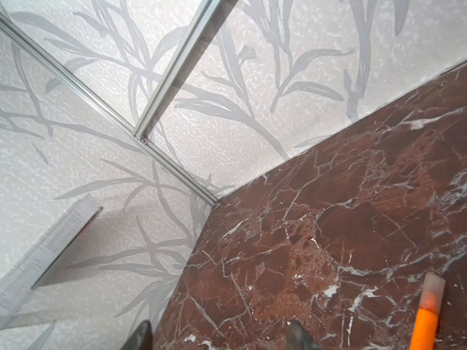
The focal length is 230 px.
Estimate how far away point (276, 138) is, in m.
0.684
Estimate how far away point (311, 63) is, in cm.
51.4
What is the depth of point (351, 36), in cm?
45.5
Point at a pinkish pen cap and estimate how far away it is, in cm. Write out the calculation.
Pixel: (434, 283)
Opposite edges: (428, 310), (436, 275)
Apparent size = √((436 - 428)² + (310 - 275)²) = 36 px
True size ≈ 3.5 cm
Depth = focal length · true size / apparent size = 230 · 3.5 / 36 = 22.4 cm
